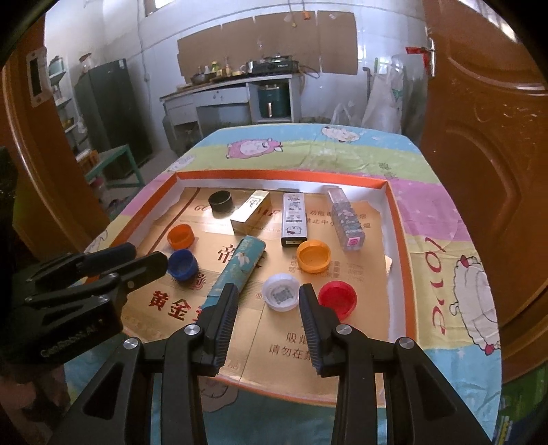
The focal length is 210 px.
Estimate the distance between the camera and the spot at (x=281, y=190). Report lengths in centimetres.

It's roughly 26.8cm from the lens.

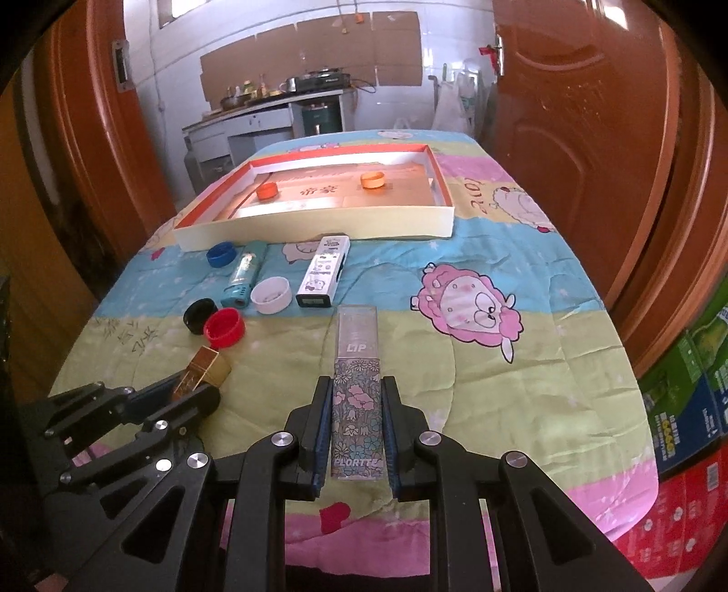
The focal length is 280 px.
Estimate the distance between the camera and the spot at (x=181, y=423). Report lengths in centimetres.

It's roughly 11.6cm from the lens.

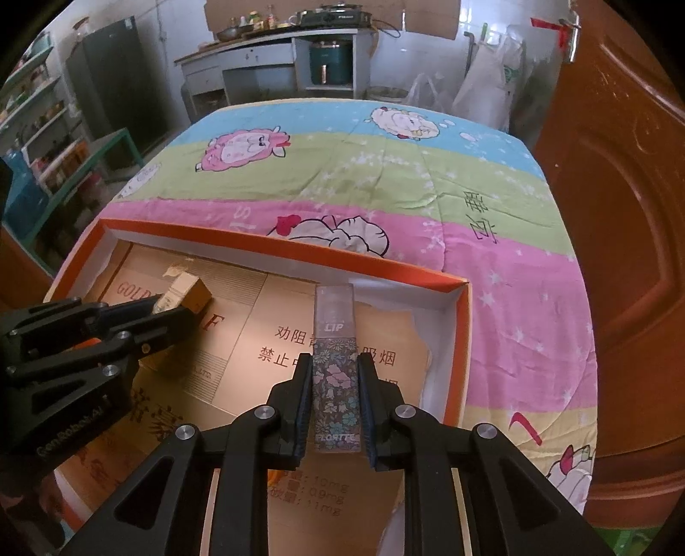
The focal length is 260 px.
Estimate the distance between the camera and the spot at (x=325, y=152). Report lengths in centimetres.

It's roughly 23.5cm from the lens.

